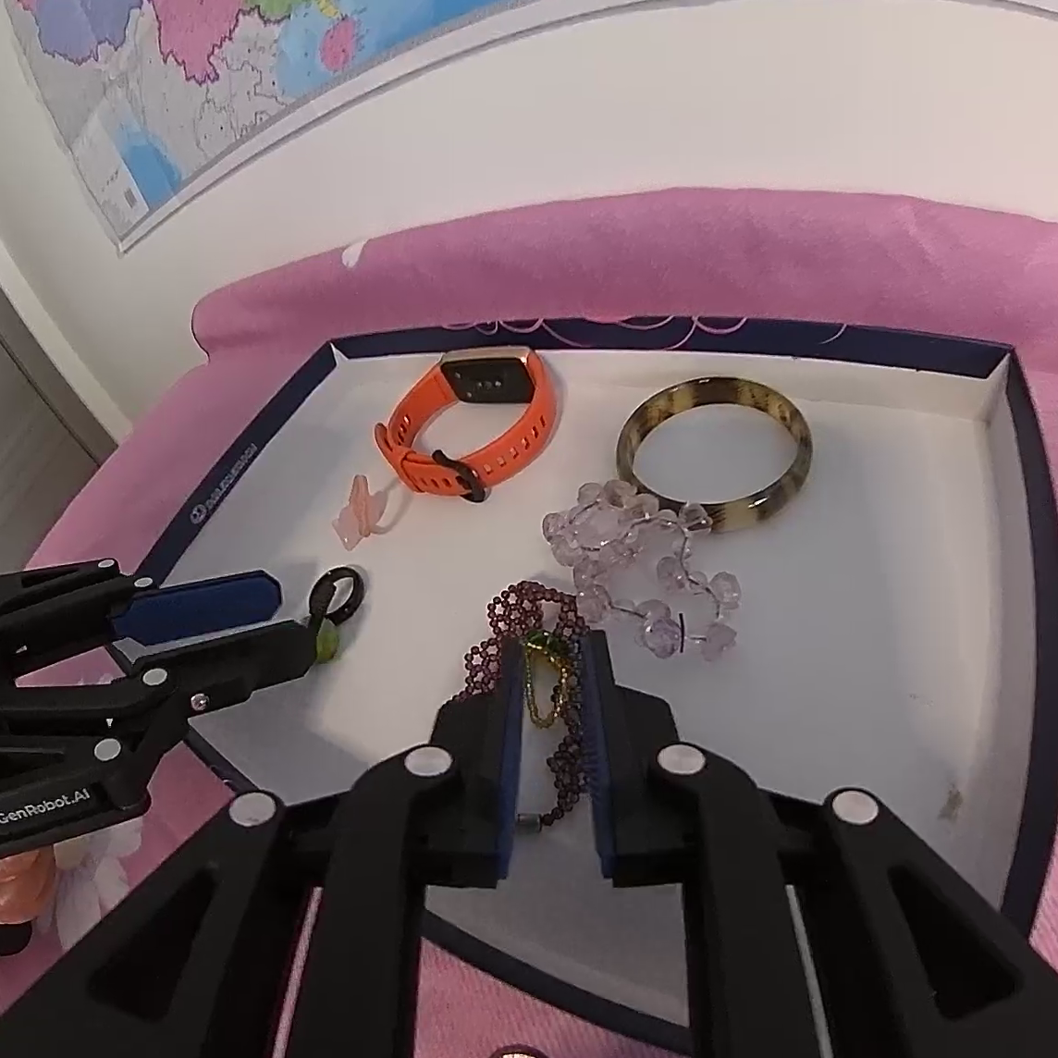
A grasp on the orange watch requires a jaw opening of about 67 millimetres.
